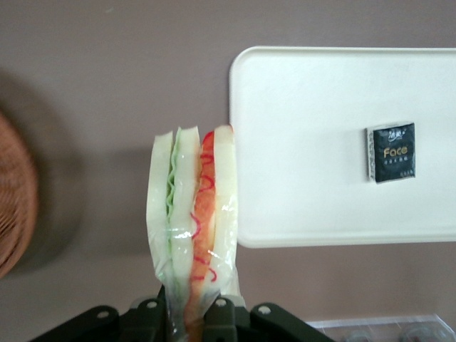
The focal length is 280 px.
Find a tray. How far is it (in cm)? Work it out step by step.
Position in the image: (304, 103)
Edge pixels: (342, 48), (342, 244)
Span in pixels = 244 − 48 = 196 px
Actual span ≈ 27.3 cm
Depth = focal length × actual span ÷ span in pixels = 280 × 27.3 ÷ 196 = 39.0 cm
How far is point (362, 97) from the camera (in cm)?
36.6
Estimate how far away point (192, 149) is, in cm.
14.2
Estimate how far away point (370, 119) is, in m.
0.37
